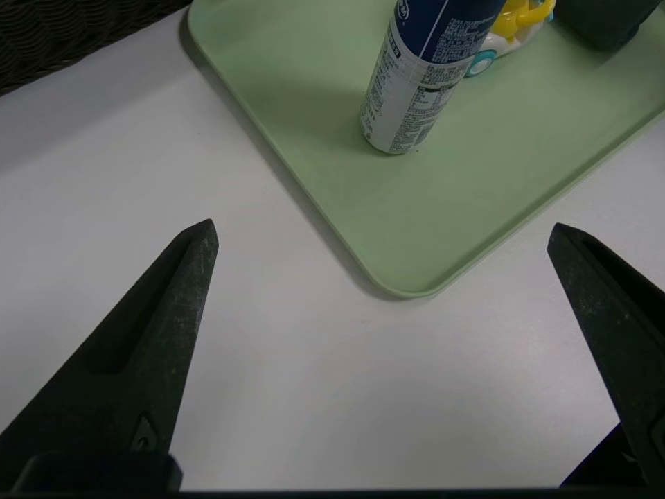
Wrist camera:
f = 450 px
estimated depth of the point at (579, 156): 33.5 centimeters
the bottle @ (415, 77) to the point at (145, 170) dist: 18.0 centimeters
the bottle @ (415, 77) depth from viewpoint: 23.3 centimeters
